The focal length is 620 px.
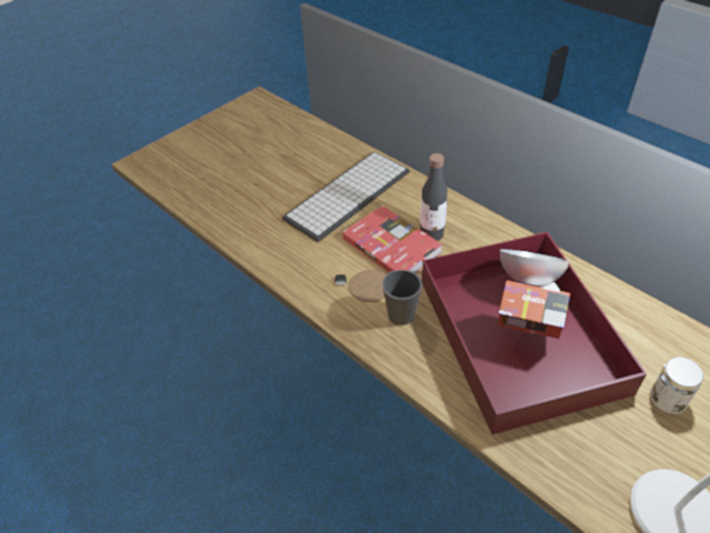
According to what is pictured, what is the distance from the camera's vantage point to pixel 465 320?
1351mm

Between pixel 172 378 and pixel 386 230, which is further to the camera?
pixel 172 378

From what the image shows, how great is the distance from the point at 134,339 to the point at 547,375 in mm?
1622

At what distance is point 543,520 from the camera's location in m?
1.814

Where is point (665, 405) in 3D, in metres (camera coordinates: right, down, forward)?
(0.581, 0.261, 1.169)

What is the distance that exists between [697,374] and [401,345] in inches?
21.83

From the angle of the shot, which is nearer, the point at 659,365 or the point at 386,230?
the point at 659,365

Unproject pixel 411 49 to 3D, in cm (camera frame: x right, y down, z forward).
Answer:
(16.1, -62.4, 179.7)

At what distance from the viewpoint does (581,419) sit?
46.52 inches

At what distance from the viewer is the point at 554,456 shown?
1.132 metres

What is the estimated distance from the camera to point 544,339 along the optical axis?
1.308 metres

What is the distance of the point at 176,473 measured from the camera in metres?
1.959

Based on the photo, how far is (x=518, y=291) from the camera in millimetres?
1231

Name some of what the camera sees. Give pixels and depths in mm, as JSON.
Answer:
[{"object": "coaster", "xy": [367, 285], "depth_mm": 1429}, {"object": "jar", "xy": [676, 385], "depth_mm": 1125}, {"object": "bottle", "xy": [434, 200], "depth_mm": 1427}, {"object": "box", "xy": [533, 310], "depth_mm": 1210}]

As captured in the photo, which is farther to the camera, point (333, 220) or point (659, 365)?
point (333, 220)

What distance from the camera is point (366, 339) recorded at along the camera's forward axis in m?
1.331

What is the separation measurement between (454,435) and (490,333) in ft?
0.809

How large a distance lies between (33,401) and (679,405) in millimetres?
1997
